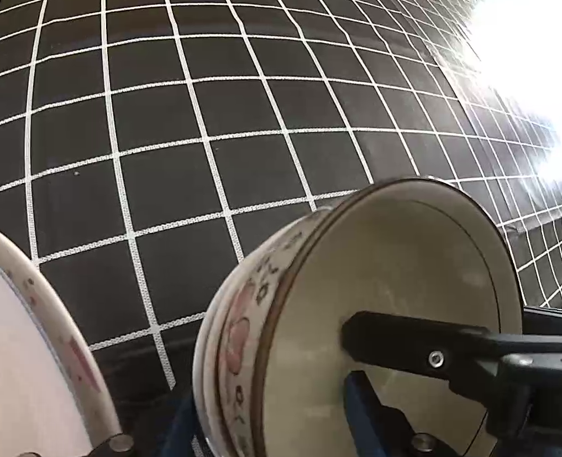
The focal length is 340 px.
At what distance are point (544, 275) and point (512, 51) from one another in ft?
2.040

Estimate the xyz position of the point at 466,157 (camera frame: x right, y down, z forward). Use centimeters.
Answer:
(21.8, -9.2, 35.5)

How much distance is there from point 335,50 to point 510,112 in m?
0.411

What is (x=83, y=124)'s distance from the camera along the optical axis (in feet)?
0.606

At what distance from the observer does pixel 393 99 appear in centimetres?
32.3

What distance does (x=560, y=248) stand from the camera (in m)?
0.435

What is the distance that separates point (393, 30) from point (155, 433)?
503 mm

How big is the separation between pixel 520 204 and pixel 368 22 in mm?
319

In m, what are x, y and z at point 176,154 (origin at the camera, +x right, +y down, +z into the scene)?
(-0.065, -0.048, 0.203)

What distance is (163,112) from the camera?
21.0 cm

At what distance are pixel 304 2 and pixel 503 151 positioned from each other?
34.3 cm

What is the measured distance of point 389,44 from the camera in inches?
14.62

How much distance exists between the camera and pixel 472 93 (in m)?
0.437

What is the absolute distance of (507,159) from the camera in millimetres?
416

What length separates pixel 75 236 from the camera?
6.40 inches

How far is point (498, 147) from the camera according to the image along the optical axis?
0.413 metres

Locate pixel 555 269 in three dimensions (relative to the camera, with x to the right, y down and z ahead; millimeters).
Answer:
(433, 40, 402)
